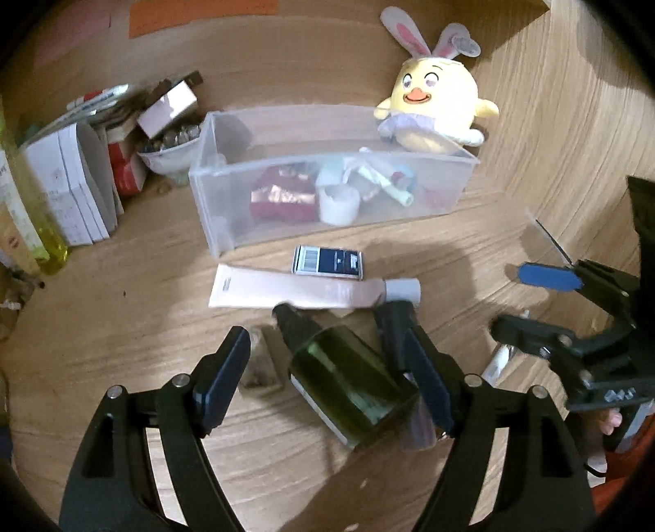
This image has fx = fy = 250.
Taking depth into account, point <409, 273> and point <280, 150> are 0.22 m apart.
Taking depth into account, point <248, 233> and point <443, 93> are 0.32 m apart.
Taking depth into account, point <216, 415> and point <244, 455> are 0.06 m apart.
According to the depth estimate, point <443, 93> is 0.27 m from the camera.
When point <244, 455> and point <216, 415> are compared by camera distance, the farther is point <244, 455>.
